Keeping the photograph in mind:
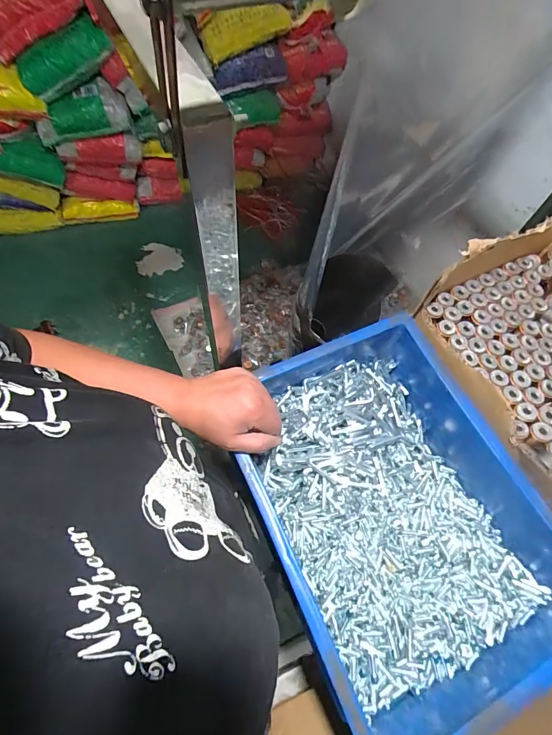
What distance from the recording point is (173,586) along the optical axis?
21.9cm

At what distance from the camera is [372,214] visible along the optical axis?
1.574ft

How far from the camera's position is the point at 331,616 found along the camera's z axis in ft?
1.404

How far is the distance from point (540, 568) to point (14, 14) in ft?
6.392

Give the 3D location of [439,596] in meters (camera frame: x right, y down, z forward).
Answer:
(0.195, 0.273, 0.440)

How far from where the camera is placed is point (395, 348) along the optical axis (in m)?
0.546

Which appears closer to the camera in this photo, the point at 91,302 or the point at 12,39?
the point at 12,39

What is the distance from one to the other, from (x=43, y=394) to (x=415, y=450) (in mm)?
479

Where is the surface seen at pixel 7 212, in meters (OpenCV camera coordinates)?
(-1.220, -0.705, 1.655)

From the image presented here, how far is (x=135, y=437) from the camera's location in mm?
264

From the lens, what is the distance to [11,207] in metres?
1.641

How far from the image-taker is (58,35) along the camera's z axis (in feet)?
3.985

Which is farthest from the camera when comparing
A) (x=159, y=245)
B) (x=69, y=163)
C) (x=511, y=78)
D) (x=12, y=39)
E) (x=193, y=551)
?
(x=159, y=245)

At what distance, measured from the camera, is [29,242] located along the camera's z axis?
1.744 meters

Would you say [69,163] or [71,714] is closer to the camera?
[71,714]

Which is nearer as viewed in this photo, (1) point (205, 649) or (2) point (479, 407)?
(1) point (205, 649)

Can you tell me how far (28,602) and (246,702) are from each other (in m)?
0.130

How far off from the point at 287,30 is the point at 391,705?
1990 millimetres

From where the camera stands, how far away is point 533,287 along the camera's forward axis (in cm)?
51.1

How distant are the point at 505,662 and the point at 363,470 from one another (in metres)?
0.238

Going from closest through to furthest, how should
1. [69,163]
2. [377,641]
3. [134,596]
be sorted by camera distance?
[134,596] → [377,641] → [69,163]

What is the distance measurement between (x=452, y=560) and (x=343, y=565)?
138mm

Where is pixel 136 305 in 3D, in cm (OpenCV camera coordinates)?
(-63.7, -28.2, 166.2)
